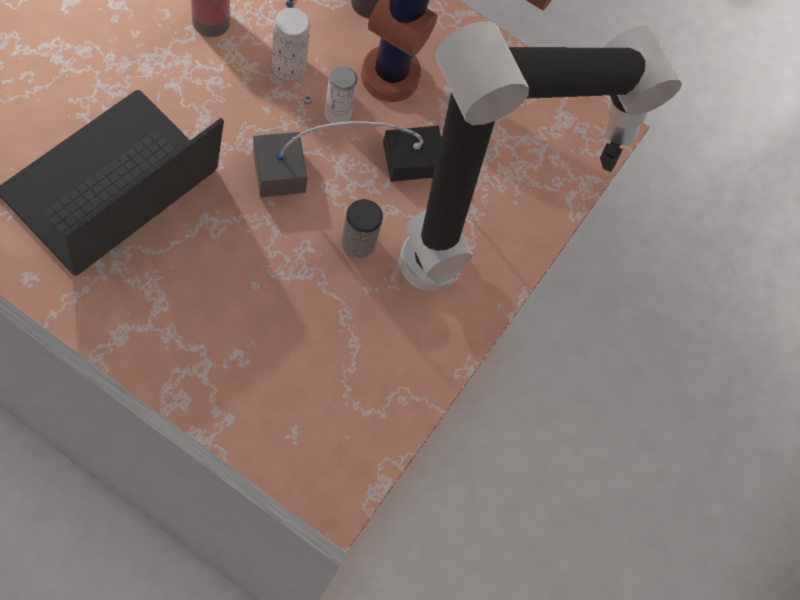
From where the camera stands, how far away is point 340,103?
2.045 meters

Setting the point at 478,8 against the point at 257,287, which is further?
the point at 478,8

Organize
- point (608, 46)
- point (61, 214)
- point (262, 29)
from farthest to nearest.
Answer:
point (262, 29)
point (61, 214)
point (608, 46)

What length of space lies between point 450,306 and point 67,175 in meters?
0.748

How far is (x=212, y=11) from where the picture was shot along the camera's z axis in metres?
2.081

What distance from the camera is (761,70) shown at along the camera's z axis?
316.1cm

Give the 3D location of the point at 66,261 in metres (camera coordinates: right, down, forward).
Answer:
(-0.597, -0.069, 1.933)

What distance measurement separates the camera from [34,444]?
8.159ft

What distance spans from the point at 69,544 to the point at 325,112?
1132 millimetres

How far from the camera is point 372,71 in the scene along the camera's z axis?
2.139m

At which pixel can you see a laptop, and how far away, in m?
(103, 174), 2.004 m

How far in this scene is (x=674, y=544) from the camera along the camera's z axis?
2.606m

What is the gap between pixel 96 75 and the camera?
82.35 inches

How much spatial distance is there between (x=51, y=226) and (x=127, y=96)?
11.91 inches

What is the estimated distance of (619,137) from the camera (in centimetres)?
179.1

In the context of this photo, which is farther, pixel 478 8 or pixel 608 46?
pixel 478 8

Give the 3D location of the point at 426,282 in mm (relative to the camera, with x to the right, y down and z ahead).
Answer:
(49, -32, 1989)

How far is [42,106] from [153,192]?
353 millimetres
